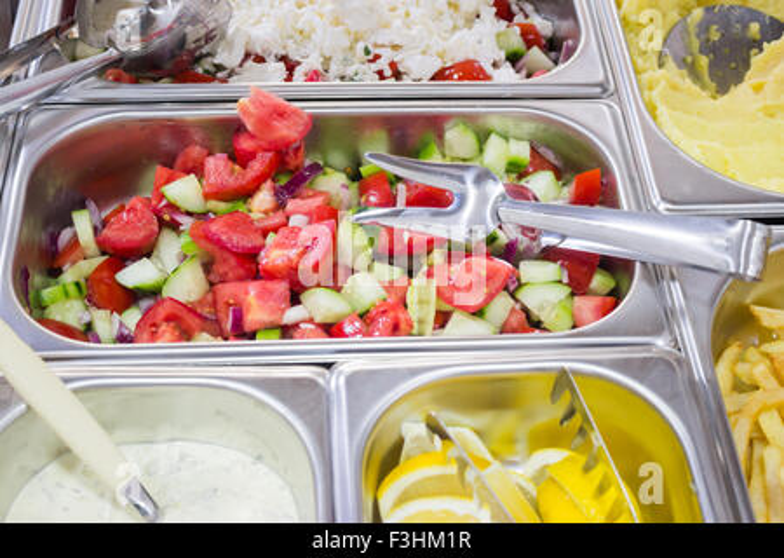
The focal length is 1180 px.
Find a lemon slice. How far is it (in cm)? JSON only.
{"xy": [439, 511], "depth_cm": 49.4}
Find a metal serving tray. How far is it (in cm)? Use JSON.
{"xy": [527, 405], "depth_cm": 53.8}
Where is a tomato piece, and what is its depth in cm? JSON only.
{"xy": [471, 281], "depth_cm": 57.5}
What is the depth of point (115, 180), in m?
0.639
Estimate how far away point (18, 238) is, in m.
0.568
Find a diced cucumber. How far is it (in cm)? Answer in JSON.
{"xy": [542, 297], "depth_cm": 58.5}
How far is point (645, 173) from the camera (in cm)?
60.4
